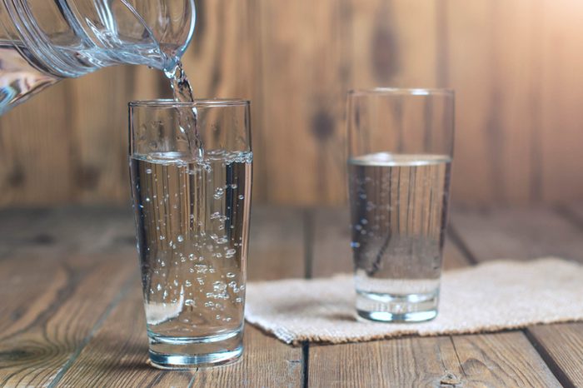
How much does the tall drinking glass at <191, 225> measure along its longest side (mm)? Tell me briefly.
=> close to 143 millimeters
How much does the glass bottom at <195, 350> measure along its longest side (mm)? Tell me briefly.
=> close to 51 millimeters
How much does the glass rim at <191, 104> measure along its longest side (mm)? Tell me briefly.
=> close to 66 millimeters
